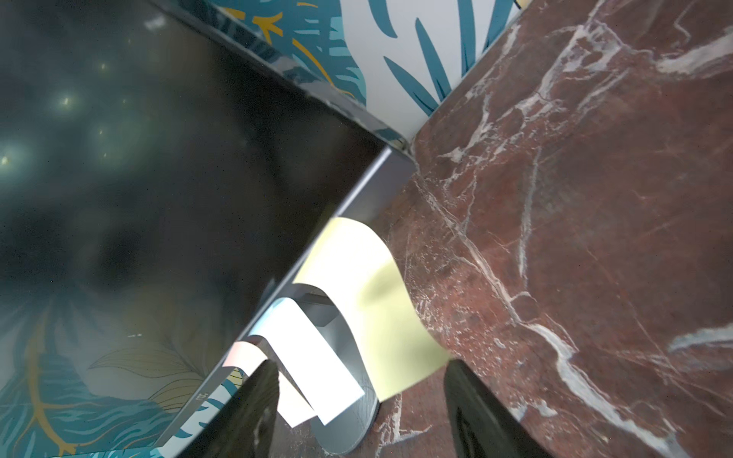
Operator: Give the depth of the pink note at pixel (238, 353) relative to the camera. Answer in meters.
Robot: 0.196 m
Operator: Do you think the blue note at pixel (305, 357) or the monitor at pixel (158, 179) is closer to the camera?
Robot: the monitor
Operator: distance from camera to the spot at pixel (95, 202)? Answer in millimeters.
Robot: 89 mm
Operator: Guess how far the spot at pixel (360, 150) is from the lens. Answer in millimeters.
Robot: 90 mm
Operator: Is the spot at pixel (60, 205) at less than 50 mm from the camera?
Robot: no
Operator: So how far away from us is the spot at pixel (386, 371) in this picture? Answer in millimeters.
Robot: 116 mm
